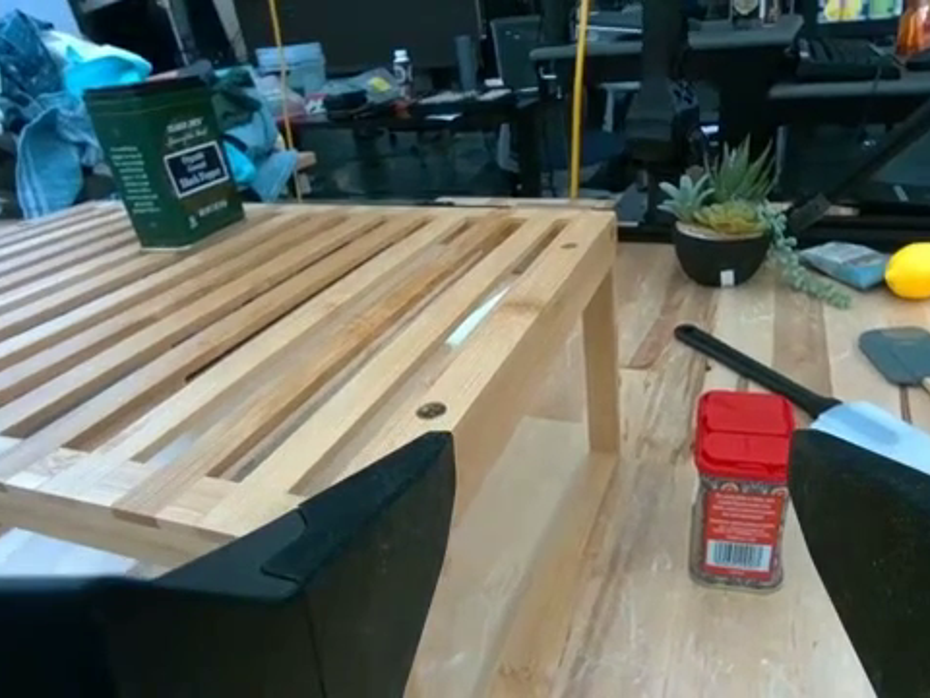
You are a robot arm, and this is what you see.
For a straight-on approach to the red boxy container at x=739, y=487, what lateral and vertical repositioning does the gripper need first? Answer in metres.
right: 0.077, down: 0.101
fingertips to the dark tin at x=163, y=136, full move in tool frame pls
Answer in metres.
left: 0.208, up: 0.052, forward: 0.238
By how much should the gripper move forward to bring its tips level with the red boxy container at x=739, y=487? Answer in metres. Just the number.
0.155
